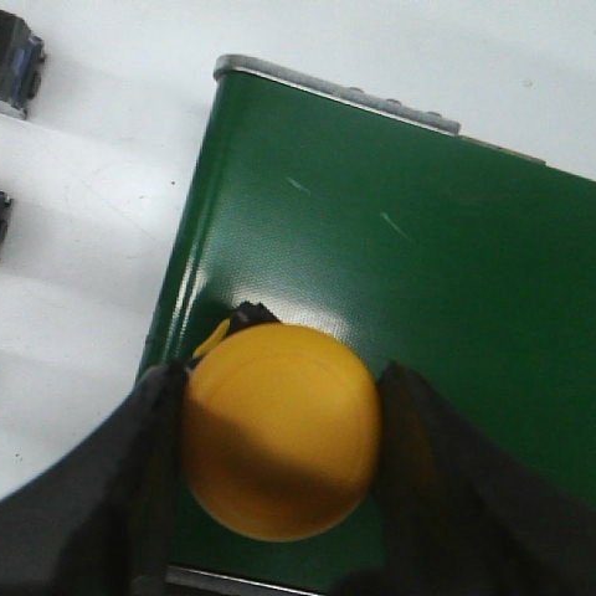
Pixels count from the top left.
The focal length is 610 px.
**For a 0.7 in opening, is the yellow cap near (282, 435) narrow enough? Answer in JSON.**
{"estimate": false}

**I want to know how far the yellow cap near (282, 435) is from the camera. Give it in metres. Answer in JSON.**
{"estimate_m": 0.11}

